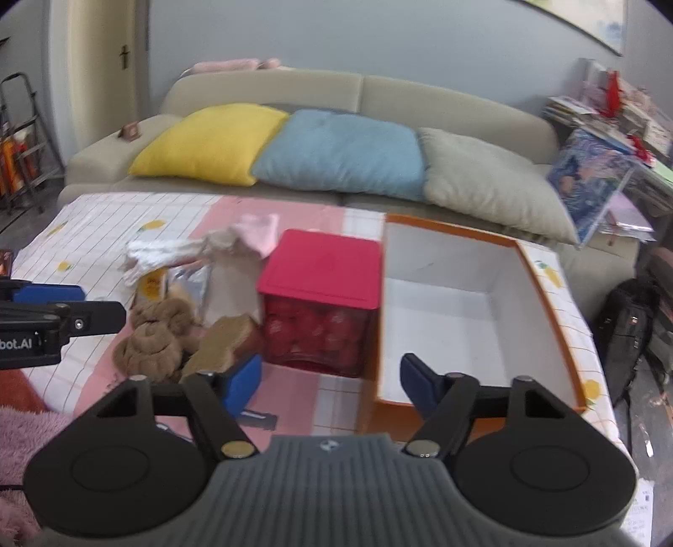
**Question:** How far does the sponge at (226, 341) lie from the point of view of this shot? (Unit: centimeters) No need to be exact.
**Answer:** About 32 cm from the camera.

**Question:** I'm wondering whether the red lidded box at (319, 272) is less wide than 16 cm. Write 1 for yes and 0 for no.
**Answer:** 1

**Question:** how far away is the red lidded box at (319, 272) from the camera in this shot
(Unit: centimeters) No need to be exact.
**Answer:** Roughly 32 cm.

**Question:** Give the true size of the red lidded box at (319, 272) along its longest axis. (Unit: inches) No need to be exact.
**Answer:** close to 6 in

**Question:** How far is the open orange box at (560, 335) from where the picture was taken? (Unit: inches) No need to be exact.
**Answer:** Maybe 11 in.

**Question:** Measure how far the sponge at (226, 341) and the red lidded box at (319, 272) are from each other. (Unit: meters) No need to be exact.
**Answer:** Approximately 0.12 m.

